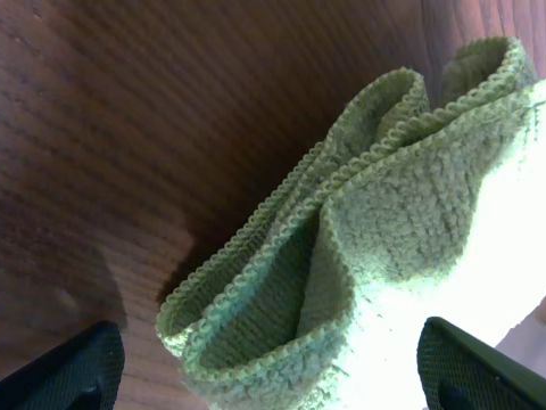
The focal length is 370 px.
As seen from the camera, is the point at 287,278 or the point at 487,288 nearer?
the point at 287,278

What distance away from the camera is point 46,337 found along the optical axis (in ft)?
0.292

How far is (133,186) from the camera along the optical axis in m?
0.089

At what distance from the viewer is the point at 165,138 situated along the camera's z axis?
89mm

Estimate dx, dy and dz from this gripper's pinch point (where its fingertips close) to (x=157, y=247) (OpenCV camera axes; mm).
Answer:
(-28, -22, 4)

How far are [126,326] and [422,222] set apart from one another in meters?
0.084

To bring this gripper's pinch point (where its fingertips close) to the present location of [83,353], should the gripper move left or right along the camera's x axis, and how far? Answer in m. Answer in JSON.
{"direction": "left", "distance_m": 0.038}

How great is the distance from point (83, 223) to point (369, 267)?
0.239 ft

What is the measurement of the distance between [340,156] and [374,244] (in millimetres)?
28

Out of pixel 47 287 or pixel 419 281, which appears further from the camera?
pixel 419 281

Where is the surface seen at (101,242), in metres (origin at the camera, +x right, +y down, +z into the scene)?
(-0.042, 0.009, 0.089)

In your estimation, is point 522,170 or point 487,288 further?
point 487,288

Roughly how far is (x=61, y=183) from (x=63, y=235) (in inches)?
0.49

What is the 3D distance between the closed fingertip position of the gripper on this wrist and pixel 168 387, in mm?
47

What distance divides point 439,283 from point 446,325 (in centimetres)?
2.9

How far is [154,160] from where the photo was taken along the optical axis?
0.090m

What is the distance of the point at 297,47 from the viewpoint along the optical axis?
10.3 centimetres

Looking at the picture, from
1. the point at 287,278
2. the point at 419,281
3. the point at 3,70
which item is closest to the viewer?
the point at 3,70

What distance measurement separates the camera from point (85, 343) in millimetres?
81

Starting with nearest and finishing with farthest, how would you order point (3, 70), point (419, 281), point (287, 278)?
point (3, 70)
point (287, 278)
point (419, 281)

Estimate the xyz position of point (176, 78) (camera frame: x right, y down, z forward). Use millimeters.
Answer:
(-23, -30, 86)

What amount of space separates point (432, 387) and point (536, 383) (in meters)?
0.023

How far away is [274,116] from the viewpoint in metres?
0.106

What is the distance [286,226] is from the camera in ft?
0.275

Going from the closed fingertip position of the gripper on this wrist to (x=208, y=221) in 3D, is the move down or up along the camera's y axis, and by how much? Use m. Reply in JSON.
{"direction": "up", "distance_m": 0.029}

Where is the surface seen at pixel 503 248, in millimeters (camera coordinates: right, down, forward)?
(70, 13, 113)

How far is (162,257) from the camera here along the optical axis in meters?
0.101
